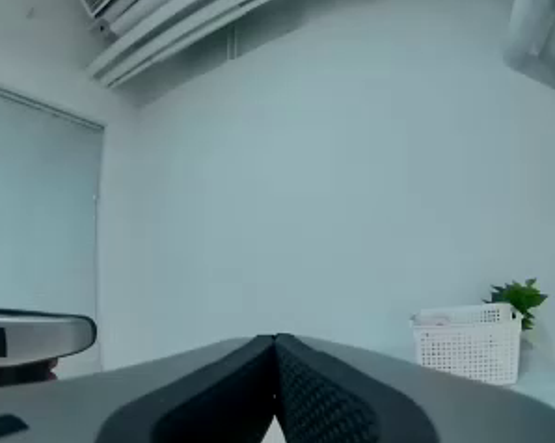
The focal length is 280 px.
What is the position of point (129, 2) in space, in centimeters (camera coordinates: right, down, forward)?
(-98.2, -141.2, 138.9)

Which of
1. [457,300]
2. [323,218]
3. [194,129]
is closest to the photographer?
[457,300]

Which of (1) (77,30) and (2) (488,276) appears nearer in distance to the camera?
(2) (488,276)

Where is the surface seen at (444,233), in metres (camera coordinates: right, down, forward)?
(0.721, 0.063, 1.119)

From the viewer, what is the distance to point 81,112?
5.818 ft

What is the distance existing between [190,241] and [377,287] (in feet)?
3.827

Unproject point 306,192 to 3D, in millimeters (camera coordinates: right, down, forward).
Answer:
(150, -148, 1436)

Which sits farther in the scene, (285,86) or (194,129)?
(194,129)

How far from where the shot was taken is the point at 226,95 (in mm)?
1758

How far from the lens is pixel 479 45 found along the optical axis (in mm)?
1045

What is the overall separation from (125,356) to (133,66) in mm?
2241

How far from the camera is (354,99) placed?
1.340 metres

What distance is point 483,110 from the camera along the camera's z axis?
1.049m

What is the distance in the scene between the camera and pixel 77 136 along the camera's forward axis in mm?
1775

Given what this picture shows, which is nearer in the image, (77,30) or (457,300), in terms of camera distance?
(457,300)

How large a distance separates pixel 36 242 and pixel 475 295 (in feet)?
7.931

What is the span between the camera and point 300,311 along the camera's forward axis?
140.1 cm

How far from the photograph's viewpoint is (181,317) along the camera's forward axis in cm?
177.7

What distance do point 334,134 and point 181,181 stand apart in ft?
3.589

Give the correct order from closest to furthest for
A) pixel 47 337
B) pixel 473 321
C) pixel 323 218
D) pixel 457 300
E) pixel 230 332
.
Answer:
pixel 47 337 < pixel 473 321 < pixel 457 300 < pixel 323 218 < pixel 230 332

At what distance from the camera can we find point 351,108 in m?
1.348

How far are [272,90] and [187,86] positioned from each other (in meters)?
0.813

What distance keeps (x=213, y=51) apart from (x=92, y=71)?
0.995 meters
